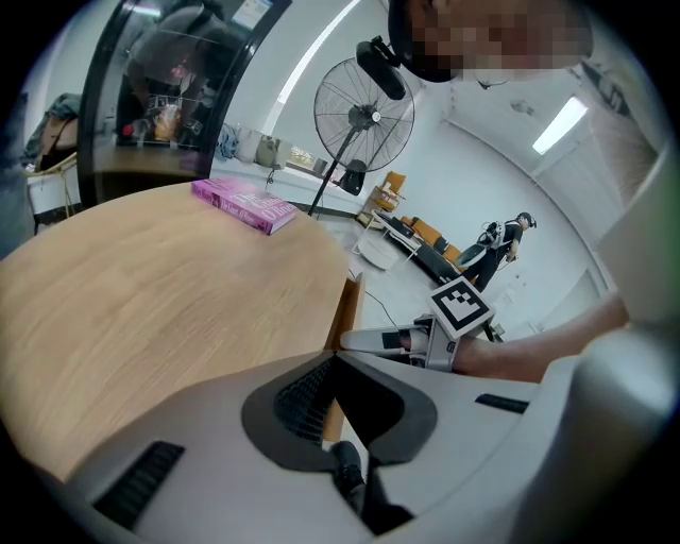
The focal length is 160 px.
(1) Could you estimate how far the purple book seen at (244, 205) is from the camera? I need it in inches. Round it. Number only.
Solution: 12
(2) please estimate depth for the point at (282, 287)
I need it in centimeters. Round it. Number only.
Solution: 24
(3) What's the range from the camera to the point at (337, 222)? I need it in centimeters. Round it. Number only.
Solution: 214
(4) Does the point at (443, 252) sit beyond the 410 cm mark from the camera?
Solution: no
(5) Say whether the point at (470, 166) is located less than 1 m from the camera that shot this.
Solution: no
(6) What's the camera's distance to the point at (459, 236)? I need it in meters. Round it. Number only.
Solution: 2.48
